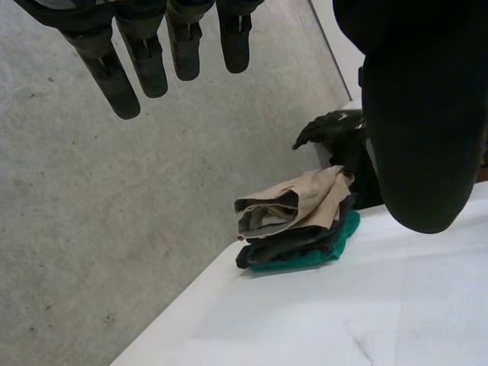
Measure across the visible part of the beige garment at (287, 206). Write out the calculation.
Real size ~ 22.1 cm
Endpoints: (242, 217), (349, 192)
Apparent size = sqrt((349 - 242)**2 + (217 - 192)**2) = 110 px
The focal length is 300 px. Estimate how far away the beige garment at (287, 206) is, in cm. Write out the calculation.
Distance from the camera = focal length * real size / apparent size = 300 * 22.1 / 110 = 60.3 cm
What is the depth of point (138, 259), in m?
0.710
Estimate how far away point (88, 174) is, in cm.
67.6
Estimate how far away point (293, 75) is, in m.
1.750
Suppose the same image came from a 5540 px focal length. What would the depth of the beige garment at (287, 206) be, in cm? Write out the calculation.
Distance from the camera = focal length * real size / apparent size = 5540 * 22.1 / 110 = 1113.0 cm
